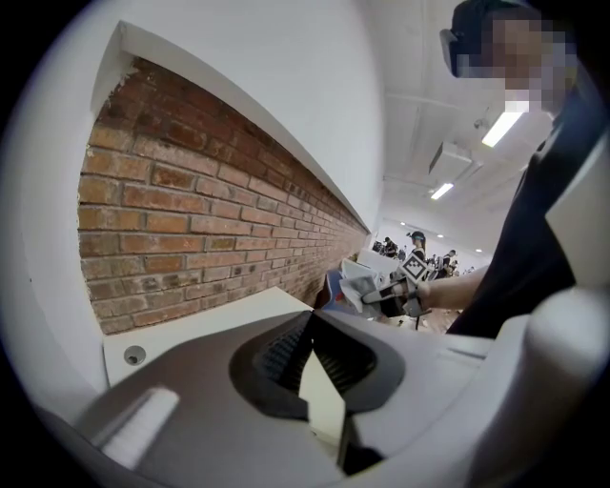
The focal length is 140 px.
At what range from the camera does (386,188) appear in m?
4.285

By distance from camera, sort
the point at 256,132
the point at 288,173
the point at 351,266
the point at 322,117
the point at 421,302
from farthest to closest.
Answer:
the point at 351,266
the point at 288,173
the point at 322,117
the point at 256,132
the point at 421,302

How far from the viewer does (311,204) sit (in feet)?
3.000

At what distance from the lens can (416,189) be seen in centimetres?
330.4

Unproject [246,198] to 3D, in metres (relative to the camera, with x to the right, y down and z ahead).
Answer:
(-0.224, -0.167, 0.496)

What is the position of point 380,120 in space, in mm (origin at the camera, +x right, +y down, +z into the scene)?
(919, -1536, 1343)

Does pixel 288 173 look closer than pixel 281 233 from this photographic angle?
Yes

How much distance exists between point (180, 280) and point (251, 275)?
0.315 metres

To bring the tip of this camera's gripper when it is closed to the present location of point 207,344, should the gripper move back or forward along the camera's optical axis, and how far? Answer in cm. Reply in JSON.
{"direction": "back", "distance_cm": 5.6}

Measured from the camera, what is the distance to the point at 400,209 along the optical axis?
13.955 feet

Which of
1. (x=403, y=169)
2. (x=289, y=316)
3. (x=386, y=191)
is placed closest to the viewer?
(x=289, y=316)

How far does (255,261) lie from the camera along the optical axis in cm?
64.4

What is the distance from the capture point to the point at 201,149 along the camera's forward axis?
0.989ft

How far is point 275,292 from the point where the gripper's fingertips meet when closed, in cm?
73.2

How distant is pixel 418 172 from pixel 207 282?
4.316 metres

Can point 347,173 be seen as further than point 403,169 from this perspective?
No

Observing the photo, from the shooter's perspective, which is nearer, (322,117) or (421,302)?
(421,302)

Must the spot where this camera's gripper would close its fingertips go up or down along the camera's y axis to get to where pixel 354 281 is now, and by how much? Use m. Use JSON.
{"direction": "down", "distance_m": 0.054}

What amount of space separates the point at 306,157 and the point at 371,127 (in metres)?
1.117

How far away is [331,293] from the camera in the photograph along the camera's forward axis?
121.5 centimetres

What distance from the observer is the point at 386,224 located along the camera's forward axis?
15.686 feet

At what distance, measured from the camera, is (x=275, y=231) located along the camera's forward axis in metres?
0.702

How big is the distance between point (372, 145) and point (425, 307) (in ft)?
5.283

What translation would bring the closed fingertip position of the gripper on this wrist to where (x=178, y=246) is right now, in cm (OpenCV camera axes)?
(-38.0, -4.5, 22.6)

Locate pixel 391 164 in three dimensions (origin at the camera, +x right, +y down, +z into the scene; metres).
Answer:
(2.083, -1.962, 2.991)

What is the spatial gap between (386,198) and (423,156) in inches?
83.42

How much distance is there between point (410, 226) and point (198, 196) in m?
5.517
